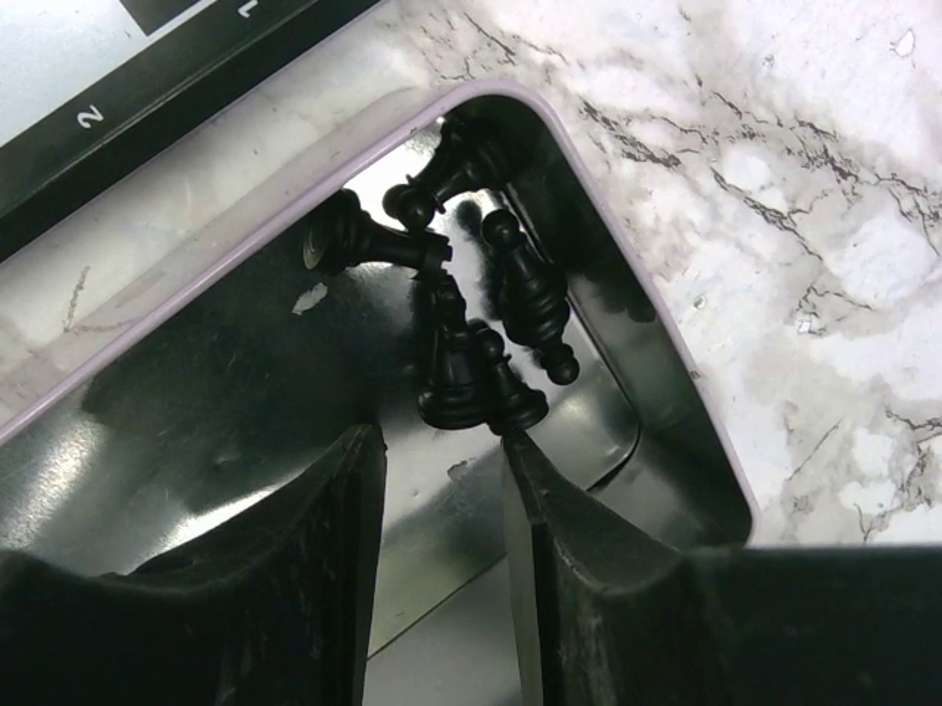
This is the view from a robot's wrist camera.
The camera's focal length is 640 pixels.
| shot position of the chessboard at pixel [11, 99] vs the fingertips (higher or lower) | higher |
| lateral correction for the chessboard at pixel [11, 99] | left |
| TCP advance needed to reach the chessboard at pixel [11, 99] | 1.4 cm |
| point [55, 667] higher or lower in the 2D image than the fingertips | lower |
